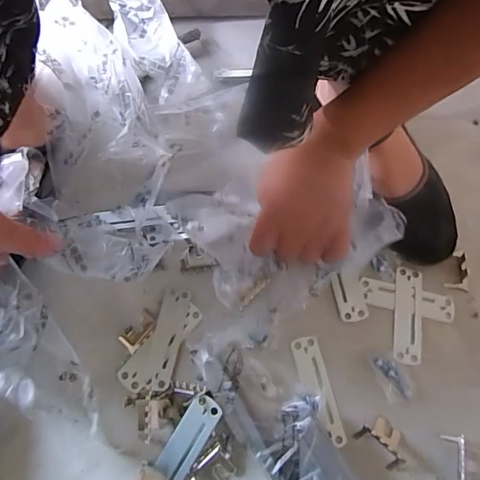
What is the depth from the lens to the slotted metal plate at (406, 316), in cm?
42.3
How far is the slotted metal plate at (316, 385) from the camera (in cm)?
39.1
